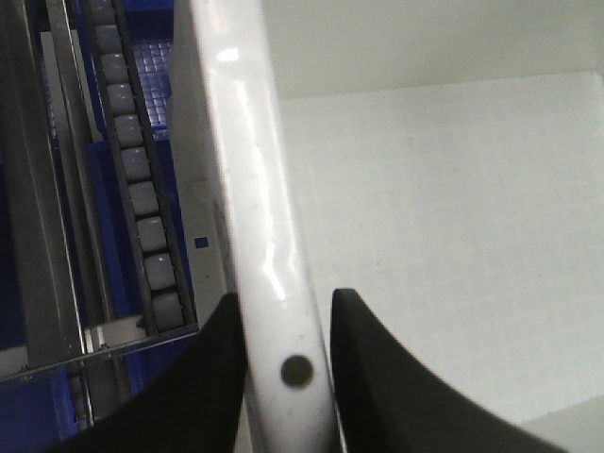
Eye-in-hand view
- the point at (151, 436) depth (centimetres): 6.1
- the point at (353, 182) camera depth (centimetres): 33.6
- depth order the point at (180, 271) vs the point at (342, 336) - farther: point at (180, 271)
- nearest pick (the point at (213, 289), the point at (222, 93)): point at (222, 93)
